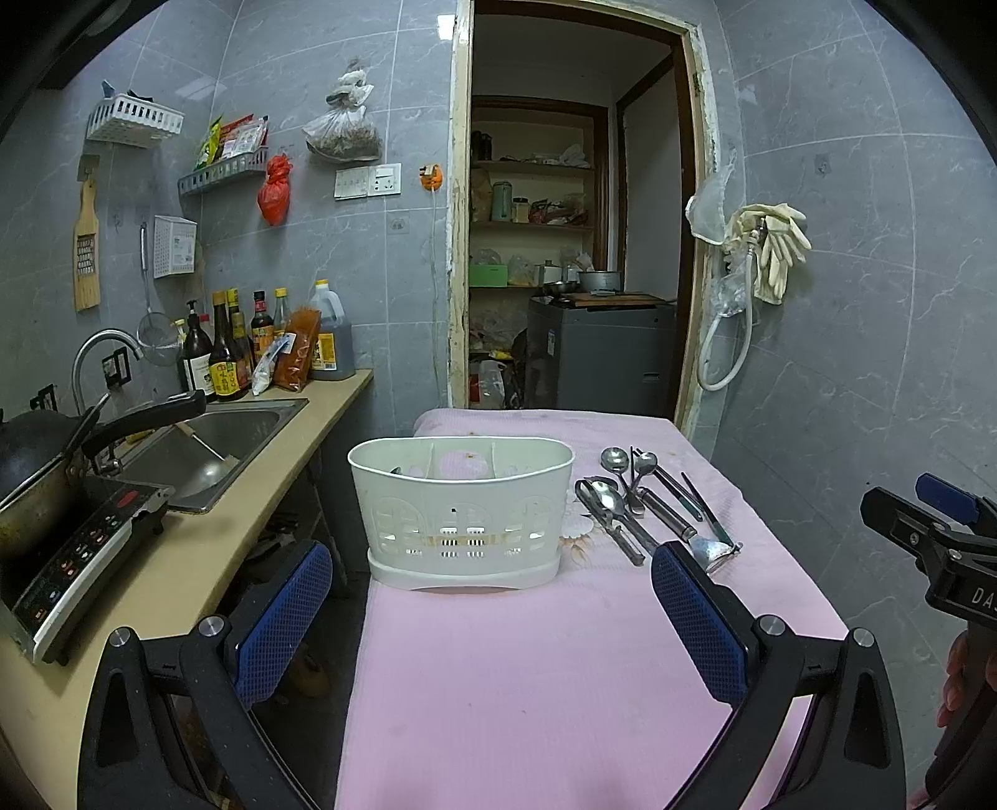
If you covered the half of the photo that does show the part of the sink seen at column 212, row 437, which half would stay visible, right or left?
right
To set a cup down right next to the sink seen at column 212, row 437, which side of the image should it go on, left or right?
left
